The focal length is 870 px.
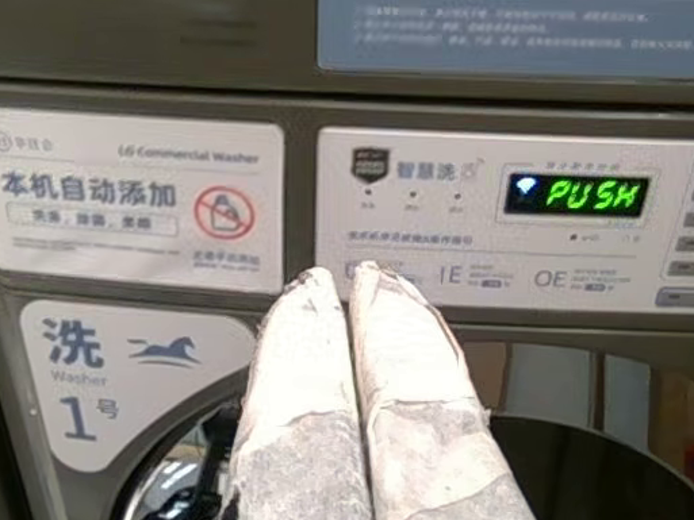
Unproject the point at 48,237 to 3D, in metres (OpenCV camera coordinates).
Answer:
(-0.174, -0.014, 0.511)

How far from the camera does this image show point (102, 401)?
1.909 ft

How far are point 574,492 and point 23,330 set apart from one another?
0.399 metres

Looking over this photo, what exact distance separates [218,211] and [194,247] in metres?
0.030

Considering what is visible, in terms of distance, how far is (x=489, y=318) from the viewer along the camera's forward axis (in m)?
0.524

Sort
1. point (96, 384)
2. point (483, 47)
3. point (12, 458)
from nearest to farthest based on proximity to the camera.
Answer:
1. point (483, 47)
2. point (96, 384)
3. point (12, 458)

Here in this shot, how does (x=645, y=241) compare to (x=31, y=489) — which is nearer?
(x=645, y=241)

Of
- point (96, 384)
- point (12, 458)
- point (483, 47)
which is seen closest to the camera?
point (483, 47)

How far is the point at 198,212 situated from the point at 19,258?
0.120 metres

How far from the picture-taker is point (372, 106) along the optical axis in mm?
453

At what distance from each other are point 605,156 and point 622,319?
0.354 feet

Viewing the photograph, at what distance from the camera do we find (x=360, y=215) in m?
0.486

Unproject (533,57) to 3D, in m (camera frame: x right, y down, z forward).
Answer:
(0.087, -0.094, 0.435)

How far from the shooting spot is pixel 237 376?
555 millimetres

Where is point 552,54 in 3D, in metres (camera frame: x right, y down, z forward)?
(0.095, -0.095, 0.434)

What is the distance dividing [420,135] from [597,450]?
280mm

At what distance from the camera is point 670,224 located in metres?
0.487

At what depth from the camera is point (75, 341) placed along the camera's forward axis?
1.818 ft

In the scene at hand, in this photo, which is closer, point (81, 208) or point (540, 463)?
point (81, 208)

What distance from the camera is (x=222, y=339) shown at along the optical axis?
541 mm

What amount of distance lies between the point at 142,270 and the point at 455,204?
18.4 cm

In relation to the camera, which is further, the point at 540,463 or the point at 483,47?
the point at 540,463

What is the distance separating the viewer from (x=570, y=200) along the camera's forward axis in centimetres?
48.1
